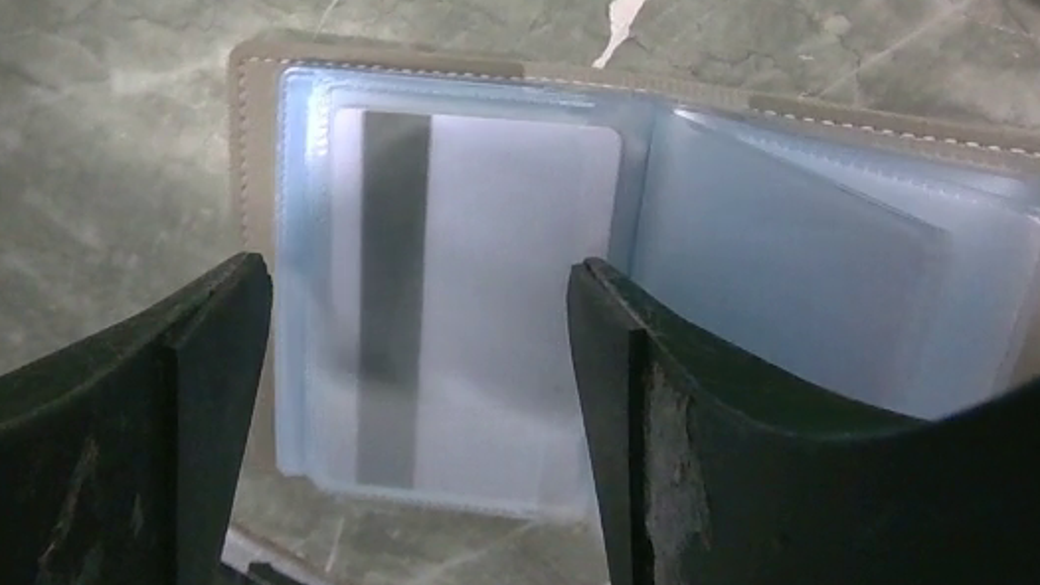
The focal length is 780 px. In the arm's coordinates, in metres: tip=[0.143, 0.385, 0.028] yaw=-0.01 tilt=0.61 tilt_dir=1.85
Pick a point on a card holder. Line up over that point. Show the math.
Card holder: pixel (443, 198)
Spot straight below the gripper: (436, 256)
Offset right in the image: about 0.002 m
Offset up in the image: about 0.013 m
Image right, in the arm's axes = (cos(yaw), sin(yaw)) = (cos(-0.01), sin(-0.01)) = (1.000, -0.010)
Image up, in the arm's axes = (-sin(yaw), cos(yaw)) = (0.010, 1.000)
Move = offset right * image right + offset up * image up = 0.002 * (1.000, -0.010) + 0.013 * (0.010, 1.000) = (0.002, 0.013) m
New position = tip + move = (0.143, 0.385) + (0.002, 0.013) = (0.145, 0.398) m
Distance to move = sqrt(0.002^2 + 0.013^2) = 0.013 m
Lined up to begin with (within 0.02 m)? 0.013 < 0.02, so yes
